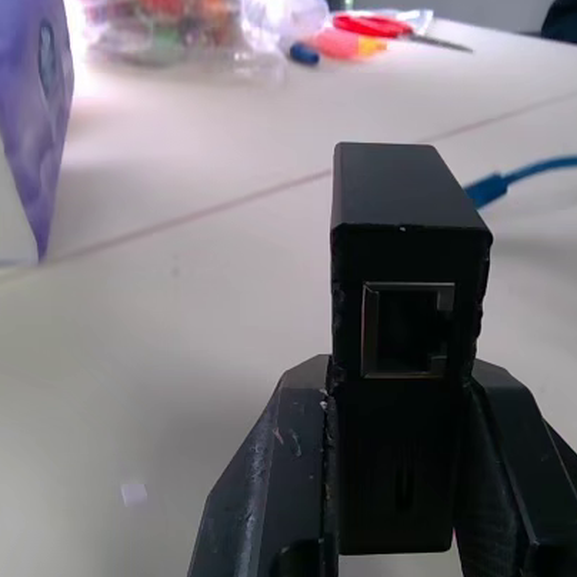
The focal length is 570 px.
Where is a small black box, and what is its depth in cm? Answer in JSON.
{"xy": [404, 287], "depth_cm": 7.4}
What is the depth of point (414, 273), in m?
0.073
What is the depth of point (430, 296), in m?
0.075
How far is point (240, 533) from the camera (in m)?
0.061
